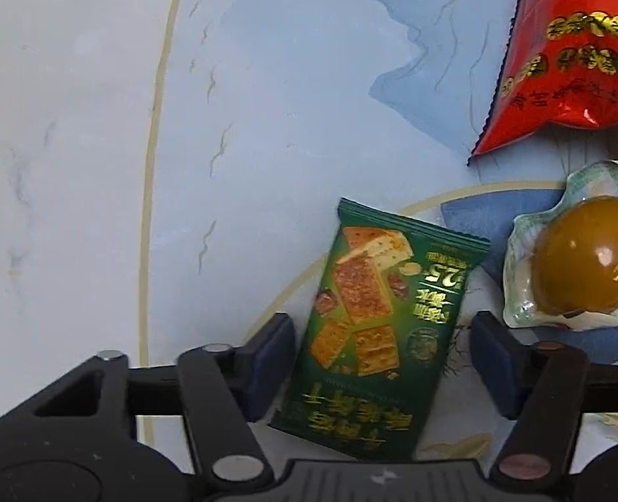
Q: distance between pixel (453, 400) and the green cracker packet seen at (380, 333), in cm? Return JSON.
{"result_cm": 3.8}
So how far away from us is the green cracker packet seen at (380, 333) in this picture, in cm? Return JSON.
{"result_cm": 15.6}
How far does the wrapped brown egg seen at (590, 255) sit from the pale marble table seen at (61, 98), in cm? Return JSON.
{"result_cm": 23.0}
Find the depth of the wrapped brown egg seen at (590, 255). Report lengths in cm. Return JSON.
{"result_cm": 13.2}
